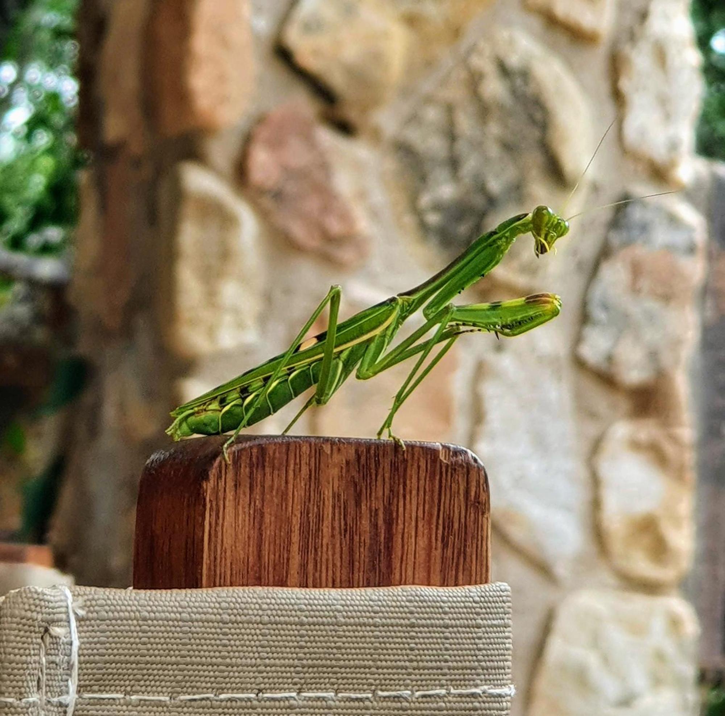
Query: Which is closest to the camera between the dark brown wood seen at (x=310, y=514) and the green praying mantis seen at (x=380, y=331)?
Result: dark brown wood
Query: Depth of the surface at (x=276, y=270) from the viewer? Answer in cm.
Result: 36.3
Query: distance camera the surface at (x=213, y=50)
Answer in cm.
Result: 35.6
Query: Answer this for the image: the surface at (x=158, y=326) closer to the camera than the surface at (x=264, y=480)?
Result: No
